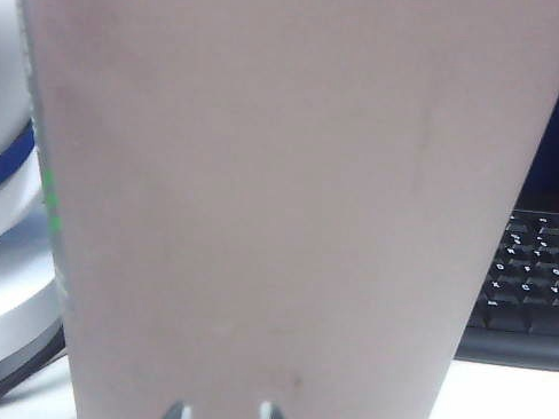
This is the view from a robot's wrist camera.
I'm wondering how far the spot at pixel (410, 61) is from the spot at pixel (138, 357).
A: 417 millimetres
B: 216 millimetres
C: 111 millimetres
C
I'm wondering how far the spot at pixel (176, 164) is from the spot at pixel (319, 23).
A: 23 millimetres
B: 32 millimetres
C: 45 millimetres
C
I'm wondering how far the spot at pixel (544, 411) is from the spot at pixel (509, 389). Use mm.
18 millimetres
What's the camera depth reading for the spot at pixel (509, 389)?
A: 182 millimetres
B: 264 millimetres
B
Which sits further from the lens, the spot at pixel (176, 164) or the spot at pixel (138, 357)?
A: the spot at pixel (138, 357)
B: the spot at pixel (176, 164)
A
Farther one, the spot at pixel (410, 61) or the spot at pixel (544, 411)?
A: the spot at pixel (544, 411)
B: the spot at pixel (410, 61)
A
